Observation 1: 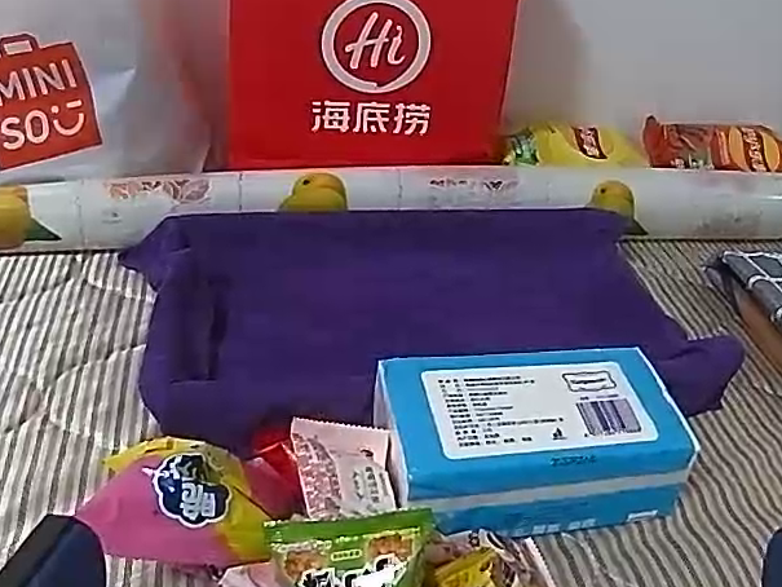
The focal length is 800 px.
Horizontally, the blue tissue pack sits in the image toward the right.
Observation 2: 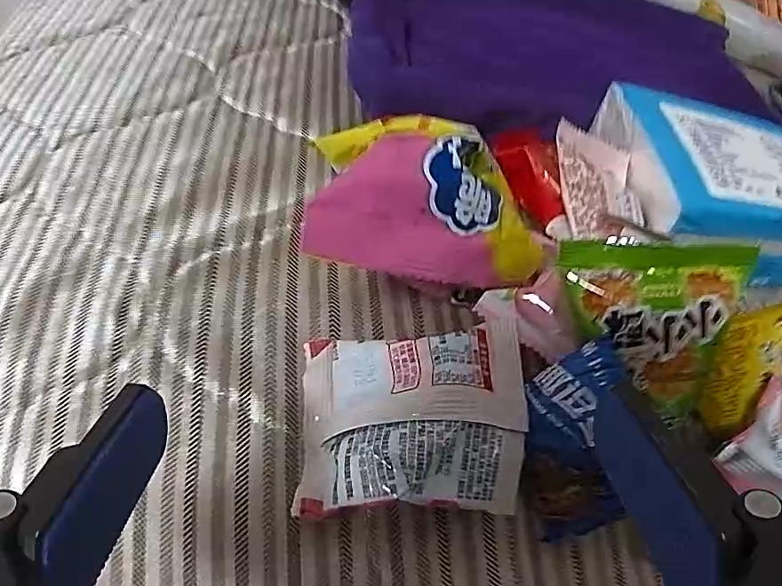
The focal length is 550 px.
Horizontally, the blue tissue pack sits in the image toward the right.
